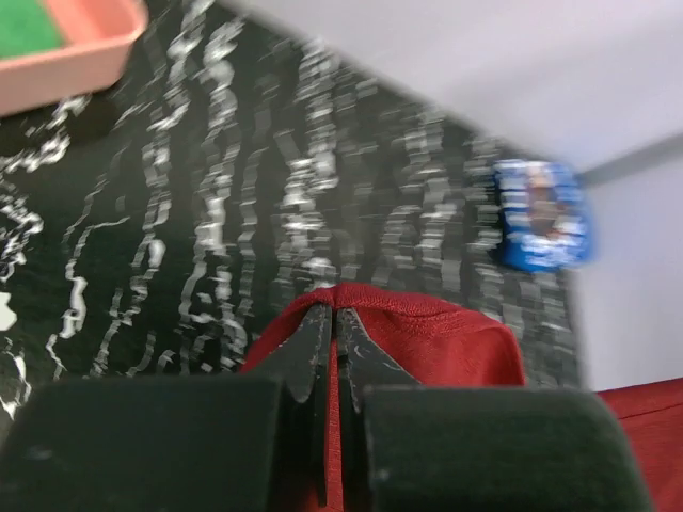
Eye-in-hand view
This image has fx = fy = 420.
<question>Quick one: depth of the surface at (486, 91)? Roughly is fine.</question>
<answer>I'd say 66 centimeters.</answer>
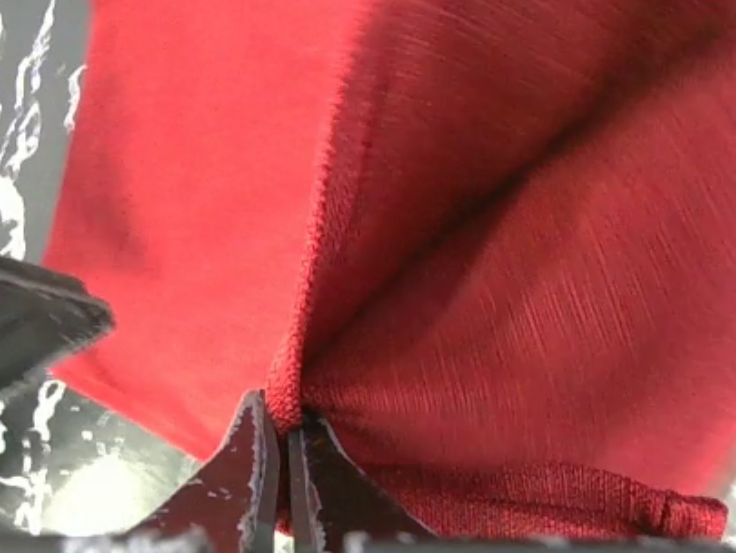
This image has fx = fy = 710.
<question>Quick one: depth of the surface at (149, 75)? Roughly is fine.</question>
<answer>I'd say 31 centimeters.</answer>
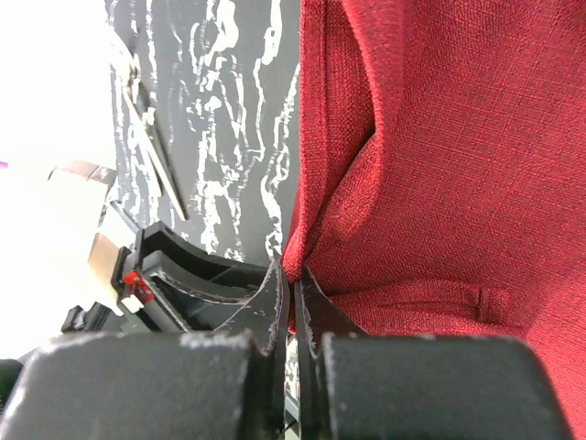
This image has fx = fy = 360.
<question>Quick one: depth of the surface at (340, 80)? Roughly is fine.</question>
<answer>I'd say 11 centimeters.</answer>
